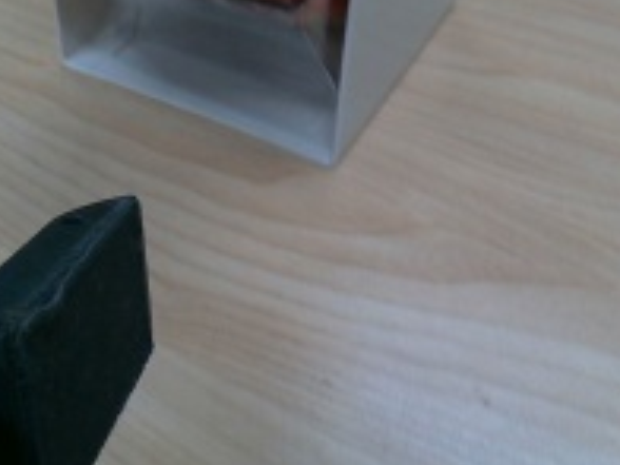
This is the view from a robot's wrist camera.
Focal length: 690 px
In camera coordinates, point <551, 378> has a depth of 20.9 cm.
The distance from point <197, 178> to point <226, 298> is 5.6 cm.
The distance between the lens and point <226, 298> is 23.1 cm.
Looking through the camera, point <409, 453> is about 19.6 cm away.
